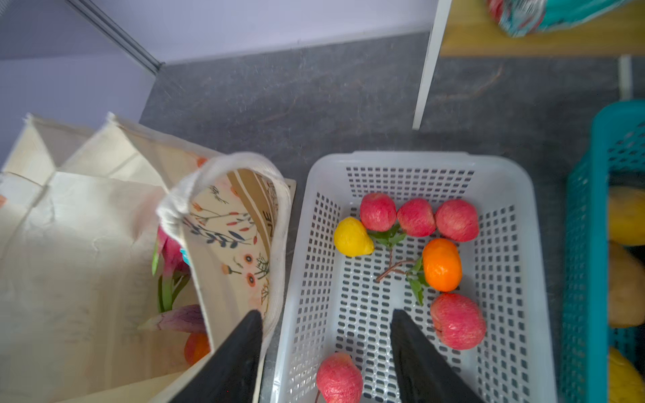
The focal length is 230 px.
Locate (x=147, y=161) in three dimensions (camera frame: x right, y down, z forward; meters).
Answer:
(-0.141, -0.024, 0.178)

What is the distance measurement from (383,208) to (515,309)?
0.173m

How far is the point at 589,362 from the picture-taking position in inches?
7.76

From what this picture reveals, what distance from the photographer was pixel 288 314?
0.278 m

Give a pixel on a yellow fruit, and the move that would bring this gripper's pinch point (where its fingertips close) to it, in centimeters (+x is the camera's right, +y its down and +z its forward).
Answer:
(352, 237), offset (4.0, 0.9, 23.6)

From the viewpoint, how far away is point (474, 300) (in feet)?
0.915

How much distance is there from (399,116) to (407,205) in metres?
0.185

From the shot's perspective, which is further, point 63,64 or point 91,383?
point 63,64

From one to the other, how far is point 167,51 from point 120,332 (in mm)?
699

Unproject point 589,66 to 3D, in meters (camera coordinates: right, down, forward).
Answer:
(0.424, -0.192, 0.362)

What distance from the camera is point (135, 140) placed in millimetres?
176

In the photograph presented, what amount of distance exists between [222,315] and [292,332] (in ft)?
0.485

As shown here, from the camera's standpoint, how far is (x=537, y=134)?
0.355 meters

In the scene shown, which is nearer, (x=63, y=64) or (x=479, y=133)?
(x=479, y=133)

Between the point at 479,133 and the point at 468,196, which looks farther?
the point at 479,133

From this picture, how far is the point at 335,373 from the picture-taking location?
11.17 inches

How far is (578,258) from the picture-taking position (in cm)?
26.5

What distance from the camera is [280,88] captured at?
0.532 metres

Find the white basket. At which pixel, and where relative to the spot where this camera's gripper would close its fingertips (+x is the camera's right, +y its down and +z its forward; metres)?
[401,159], offset (0.100, -0.093, 0.201)
